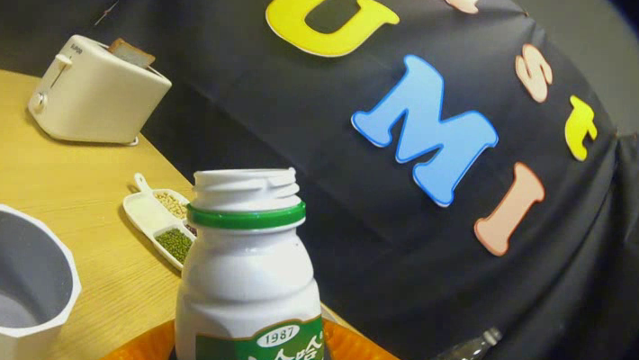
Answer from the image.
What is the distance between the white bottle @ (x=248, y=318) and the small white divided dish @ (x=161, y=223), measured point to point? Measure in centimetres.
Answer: 33.2 cm
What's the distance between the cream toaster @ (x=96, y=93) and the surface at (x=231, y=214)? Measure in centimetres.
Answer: 49.9 cm
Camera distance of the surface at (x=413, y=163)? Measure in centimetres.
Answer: 71.7 cm
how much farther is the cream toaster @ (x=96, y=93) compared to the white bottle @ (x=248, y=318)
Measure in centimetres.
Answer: 30.7 cm
